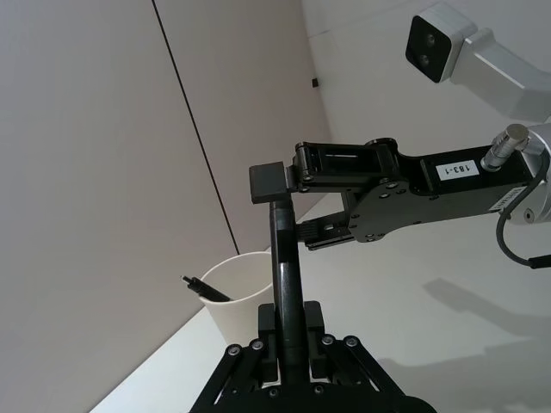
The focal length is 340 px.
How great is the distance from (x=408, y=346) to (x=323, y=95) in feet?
1.898

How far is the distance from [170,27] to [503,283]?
525 mm

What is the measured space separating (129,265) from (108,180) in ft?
0.339

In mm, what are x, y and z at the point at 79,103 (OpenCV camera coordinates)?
(-212, -105, 360)

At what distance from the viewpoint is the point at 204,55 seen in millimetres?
503

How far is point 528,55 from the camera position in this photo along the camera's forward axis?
1.771 feet

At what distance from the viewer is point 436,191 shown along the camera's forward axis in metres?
0.175

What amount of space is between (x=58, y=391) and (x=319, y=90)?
69.4 cm

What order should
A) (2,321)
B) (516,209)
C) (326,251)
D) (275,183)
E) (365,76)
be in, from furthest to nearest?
(365,76)
(326,251)
(2,321)
(516,209)
(275,183)

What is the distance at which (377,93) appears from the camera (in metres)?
0.697

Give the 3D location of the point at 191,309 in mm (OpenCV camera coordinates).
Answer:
(-120, 151, 475)

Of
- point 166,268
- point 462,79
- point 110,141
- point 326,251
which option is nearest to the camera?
point 462,79

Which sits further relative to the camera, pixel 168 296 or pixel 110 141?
pixel 168 296

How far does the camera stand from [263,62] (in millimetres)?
613

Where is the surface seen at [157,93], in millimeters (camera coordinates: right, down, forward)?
(-155, -141, 440)

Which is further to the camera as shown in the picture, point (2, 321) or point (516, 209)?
point (2, 321)

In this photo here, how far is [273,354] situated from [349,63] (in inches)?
26.77

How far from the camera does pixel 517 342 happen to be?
309 mm

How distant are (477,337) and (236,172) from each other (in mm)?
392

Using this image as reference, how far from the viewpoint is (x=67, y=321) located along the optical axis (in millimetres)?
345

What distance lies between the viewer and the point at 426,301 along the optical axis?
389mm

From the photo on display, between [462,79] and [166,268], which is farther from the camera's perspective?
[166,268]

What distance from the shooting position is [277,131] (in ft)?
2.119
